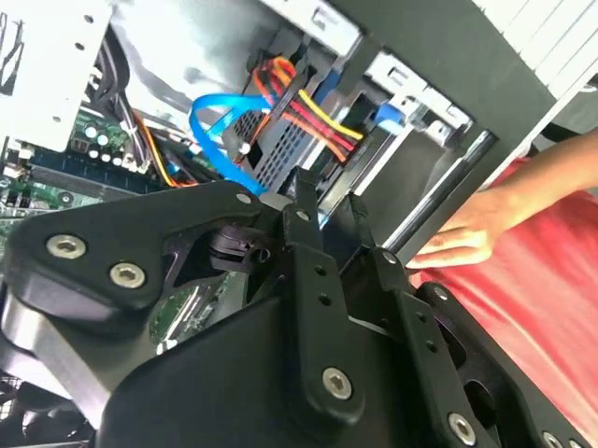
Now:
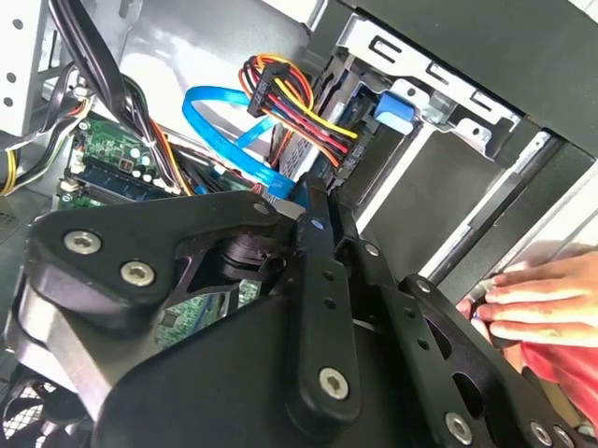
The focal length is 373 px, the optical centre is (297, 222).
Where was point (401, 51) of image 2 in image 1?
[408, 78]
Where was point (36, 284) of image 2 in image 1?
on the gripper
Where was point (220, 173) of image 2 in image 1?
[195, 153]
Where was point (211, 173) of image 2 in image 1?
[186, 153]
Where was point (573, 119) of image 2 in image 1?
[504, 124]
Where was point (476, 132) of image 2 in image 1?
[440, 130]
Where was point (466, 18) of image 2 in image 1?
[455, 57]
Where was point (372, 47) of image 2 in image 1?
[389, 75]
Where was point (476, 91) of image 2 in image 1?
[450, 105]
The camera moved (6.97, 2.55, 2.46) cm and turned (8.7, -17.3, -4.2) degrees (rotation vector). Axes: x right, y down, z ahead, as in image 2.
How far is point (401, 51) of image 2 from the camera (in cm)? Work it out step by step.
Match in image 1: (408, 78)
Lens distortion: small
Corrected for the turn = (408, 78) rotated by (-8.7, 17.3, 4.2) degrees = (548, 137)
Parallax in x = 548 - 401 = 147 px
Pixels from centre = 548 - 297 = 251 px
Depth = (focal length * move right - pixels from centre * move ahead) / parallax = (373 * 6.97 - 251 * 2.46) / 147 = (2599.81 - 617.46) / 147 = 1982.35 / 147 = 13.5 cm
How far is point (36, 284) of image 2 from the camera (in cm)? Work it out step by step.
Match in image 1: it moves with the camera, so can't triangulate
Depth by eye: about 6.5 cm
